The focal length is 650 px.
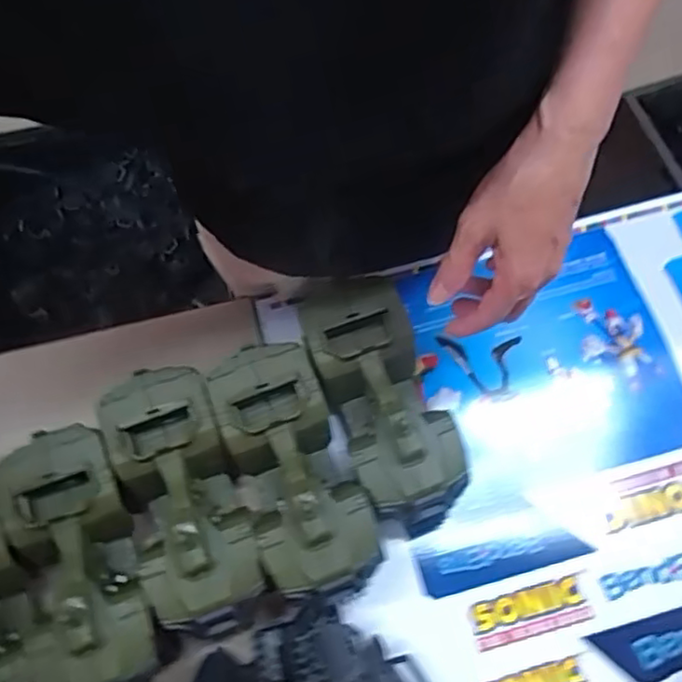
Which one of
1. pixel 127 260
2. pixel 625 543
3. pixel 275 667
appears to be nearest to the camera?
pixel 275 667

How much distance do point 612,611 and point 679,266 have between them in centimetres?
30.1

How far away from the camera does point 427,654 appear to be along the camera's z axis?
18.28 inches

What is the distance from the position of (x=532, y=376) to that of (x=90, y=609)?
0.371 metres

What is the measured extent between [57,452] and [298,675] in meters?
0.225

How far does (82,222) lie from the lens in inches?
44.16

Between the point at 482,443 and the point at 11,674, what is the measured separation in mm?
361

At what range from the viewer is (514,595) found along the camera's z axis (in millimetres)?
479

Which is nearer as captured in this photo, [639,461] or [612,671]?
[612,671]

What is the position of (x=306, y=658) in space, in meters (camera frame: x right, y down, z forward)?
(-0.022, 0.209, 0.427)

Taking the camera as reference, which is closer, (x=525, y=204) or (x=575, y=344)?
(x=525, y=204)

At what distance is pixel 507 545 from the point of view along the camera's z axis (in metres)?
0.495

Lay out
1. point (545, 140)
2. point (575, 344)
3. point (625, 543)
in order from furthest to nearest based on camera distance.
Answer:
1. point (575, 344)
2. point (625, 543)
3. point (545, 140)

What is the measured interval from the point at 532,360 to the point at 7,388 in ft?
1.389

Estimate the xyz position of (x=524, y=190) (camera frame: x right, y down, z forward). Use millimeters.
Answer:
(100, -82, 353)

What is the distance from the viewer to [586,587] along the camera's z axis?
1.570 ft

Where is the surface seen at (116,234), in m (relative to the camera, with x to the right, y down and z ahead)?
(-0.388, -0.185, 1.125)

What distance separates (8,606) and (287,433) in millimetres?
231

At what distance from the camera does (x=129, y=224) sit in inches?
44.38

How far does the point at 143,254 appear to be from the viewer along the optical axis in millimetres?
1119

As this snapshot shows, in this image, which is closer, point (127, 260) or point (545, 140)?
point (545, 140)

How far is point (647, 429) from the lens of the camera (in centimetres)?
52.4

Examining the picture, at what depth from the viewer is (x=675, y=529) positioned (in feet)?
1.628
